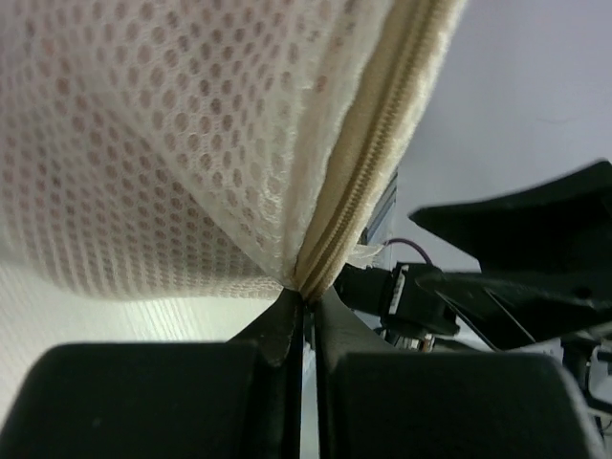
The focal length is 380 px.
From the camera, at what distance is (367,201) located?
100 mm

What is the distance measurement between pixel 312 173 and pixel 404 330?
1.228 feet

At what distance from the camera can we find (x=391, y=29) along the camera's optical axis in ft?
0.272

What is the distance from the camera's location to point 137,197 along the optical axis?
12.9 cm

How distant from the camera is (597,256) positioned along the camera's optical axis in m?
0.218

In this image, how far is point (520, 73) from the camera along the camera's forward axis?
55.5 cm

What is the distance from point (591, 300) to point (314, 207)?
0.571ft

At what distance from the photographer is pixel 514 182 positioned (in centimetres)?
63.9

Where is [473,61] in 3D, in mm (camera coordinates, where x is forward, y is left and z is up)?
(572, -250, 261)

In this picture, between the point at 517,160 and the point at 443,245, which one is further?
the point at 443,245

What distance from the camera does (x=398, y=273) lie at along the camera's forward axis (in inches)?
18.11

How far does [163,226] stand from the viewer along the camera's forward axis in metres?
0.136

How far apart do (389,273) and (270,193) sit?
15.19 inches

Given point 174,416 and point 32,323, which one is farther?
point 32,323

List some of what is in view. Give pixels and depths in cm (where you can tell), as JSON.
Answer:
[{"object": "laundry bag", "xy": [143, 143]}, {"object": "beige zipper", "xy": [368, 172], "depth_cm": 9.7}]

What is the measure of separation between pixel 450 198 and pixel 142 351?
0.732 metres

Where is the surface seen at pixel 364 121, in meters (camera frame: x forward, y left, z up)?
(0.093, -0.013, 0.027)

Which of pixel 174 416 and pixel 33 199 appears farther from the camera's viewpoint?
pixel 33 199
